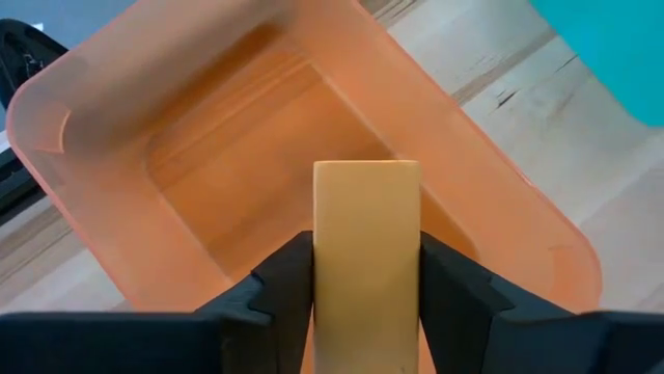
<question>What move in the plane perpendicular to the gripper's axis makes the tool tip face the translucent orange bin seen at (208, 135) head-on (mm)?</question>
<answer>Left: 79 millimetres, then up: 21 millimetres</answer>
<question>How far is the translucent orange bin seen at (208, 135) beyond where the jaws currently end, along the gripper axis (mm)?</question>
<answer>Approximately 85 millimetres</answer>
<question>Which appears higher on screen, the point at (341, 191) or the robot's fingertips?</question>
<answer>The point at (341, 191)</answer>
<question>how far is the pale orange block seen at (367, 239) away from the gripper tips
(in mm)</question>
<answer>Approximately 20 millimetres</answer>
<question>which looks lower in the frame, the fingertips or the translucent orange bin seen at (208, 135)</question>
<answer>The fingertips</answer>
